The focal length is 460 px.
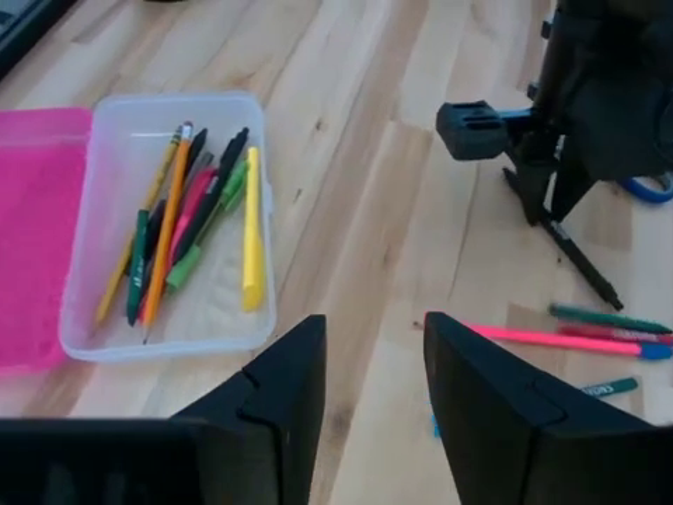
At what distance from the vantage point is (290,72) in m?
0.44

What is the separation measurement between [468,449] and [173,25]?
0.51 m

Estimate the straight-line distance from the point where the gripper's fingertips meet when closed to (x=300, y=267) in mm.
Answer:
238

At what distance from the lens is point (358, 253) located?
1.154 ft

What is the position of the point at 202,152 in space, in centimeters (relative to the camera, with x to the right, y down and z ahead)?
(-11.3, -8.5, 38.4)

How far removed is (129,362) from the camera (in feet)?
1.00

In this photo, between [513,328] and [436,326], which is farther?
[513,328]

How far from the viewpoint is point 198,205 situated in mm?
345

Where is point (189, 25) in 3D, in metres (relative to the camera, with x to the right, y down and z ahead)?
(-0.152, -0.235, 0.470)

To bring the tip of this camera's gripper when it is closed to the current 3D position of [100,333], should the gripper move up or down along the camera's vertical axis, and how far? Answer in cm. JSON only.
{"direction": "down", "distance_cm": 3.4}

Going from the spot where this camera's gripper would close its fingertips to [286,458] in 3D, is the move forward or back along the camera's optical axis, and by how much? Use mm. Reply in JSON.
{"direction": "back", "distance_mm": 47}

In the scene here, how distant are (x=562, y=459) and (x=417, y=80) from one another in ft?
1.44

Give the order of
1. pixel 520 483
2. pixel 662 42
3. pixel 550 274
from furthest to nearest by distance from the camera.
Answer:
pixel 550 274, pixel 662 42, pixel 520 483

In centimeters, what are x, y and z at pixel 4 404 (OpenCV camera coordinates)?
(-21.4, 9.8, 28.9)

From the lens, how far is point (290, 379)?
0.07m

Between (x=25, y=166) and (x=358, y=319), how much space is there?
301 millimetres

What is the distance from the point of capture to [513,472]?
0.06m

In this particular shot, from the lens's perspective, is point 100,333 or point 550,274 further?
point 550,274

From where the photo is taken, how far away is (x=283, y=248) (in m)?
0.35

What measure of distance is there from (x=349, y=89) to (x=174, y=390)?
1.009ft

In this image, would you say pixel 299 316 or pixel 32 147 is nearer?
pixel 299 316

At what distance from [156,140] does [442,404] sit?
36.6 cm

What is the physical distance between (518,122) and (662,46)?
0.11 meters

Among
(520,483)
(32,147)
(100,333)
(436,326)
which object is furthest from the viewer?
(32,147)

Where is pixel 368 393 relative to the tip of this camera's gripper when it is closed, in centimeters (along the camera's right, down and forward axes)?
(1.1, 7.4, 19.3)

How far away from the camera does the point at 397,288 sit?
33.9 centimetres

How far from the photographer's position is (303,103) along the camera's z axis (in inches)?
16.70
